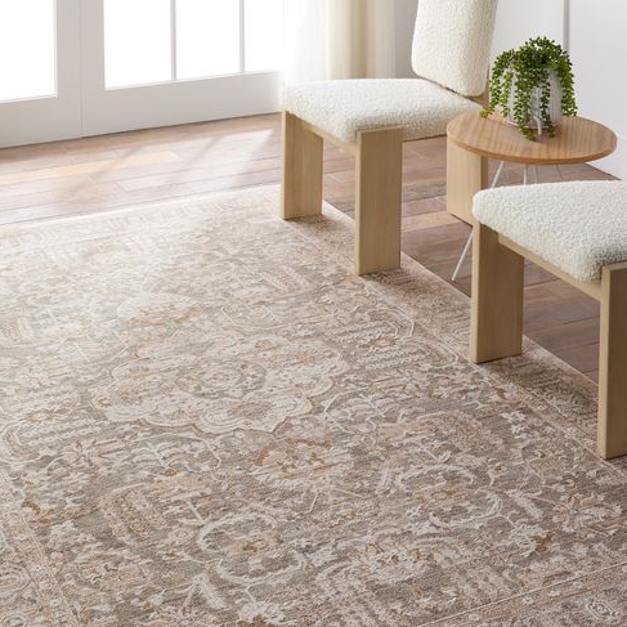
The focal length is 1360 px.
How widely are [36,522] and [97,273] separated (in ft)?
4.53

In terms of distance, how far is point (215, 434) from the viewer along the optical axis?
3189 millimetres

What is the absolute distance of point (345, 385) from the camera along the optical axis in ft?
11.2

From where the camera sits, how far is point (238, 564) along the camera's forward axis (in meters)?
2.69

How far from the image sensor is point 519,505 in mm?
2897

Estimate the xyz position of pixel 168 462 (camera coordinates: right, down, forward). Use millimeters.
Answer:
(-330, 339, 3067)

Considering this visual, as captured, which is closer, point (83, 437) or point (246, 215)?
point (83, 437)

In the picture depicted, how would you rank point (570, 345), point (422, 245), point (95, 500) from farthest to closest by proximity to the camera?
point (422, 245) > point (570, 345) > point (95, 500)

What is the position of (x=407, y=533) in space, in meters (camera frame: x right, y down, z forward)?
(0.19, 0.45, 2.79)

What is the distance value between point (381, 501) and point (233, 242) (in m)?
1.60

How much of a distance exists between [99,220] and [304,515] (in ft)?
6.35

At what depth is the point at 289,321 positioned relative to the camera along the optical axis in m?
3.78

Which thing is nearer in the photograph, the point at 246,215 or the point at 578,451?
the point at 578,451

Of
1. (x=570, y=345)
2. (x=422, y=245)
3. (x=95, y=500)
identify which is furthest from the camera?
(x=422, y=245)

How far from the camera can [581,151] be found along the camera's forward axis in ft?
12.0

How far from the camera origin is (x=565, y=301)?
12.9 ft

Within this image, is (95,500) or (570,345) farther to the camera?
(570,345)

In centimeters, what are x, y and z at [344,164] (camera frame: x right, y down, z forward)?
(11, -56, 510)

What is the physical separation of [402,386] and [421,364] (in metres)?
0.14

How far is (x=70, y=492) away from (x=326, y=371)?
2.70 ft

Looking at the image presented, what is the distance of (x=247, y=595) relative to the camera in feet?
8.51

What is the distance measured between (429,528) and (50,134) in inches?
121

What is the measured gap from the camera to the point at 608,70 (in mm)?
4807
